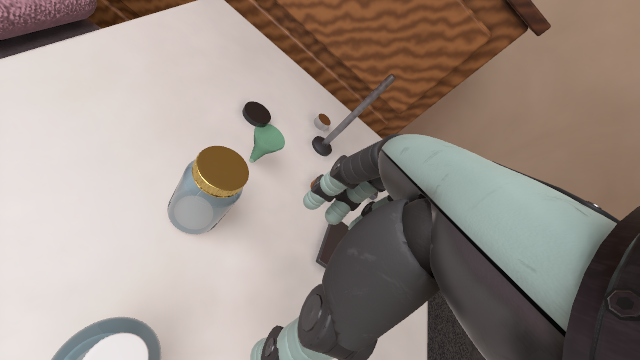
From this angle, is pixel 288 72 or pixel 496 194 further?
pixel 288 72

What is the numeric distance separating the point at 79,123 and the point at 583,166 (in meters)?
1.88

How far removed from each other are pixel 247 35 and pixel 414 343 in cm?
81.1

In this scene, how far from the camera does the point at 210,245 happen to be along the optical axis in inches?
15.90

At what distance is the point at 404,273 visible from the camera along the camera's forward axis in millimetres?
72

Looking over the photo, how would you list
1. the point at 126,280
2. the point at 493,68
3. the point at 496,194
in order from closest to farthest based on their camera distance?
the point at 496,194, the point at 126,280, the point at 493,68

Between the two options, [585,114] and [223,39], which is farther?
[585,114]

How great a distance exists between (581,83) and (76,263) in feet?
5.40

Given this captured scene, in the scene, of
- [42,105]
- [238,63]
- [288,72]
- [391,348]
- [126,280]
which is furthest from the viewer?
[288,72]

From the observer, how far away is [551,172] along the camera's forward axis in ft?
4.62

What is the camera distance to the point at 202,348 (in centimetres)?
33.8

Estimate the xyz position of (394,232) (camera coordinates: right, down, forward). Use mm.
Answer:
(20, 14, 74)

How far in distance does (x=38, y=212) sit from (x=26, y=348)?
0.454 ft

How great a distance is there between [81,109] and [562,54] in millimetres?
1518

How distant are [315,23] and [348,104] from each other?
0.26 m

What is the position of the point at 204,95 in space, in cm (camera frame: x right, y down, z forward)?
(-22.4, -16.4, 53.8)

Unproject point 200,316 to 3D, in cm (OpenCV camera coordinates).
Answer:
(-15.2, 17.4, 35.3)

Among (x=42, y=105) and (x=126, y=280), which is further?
(x=42, y=105)

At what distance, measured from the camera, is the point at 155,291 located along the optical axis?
13.32 inches

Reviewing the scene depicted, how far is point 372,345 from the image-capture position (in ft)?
0.30

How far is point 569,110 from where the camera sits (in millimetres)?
1206

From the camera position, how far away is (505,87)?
1.22m

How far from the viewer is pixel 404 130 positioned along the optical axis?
1489 millimetres
